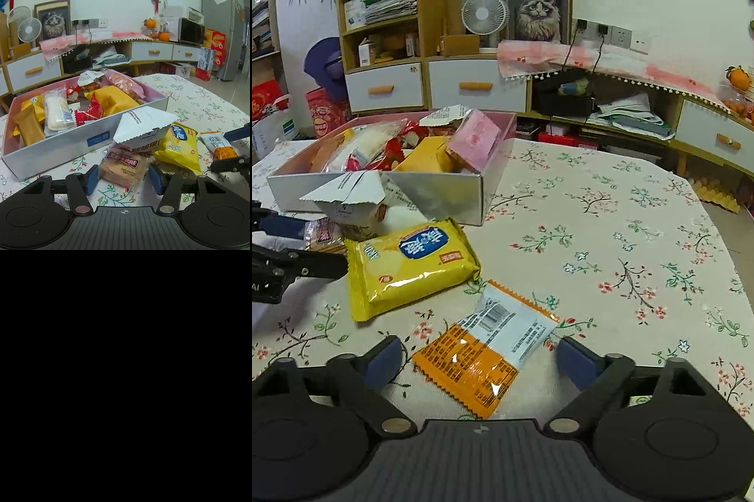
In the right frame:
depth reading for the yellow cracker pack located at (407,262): 16.8 cm
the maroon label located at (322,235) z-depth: 18.3 cm
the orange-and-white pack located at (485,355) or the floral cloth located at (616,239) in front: The orange-and-white pack
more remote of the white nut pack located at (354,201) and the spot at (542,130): The spot at (542,130)
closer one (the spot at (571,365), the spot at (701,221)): The spot at (571,365)
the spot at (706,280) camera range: 19.8 cm
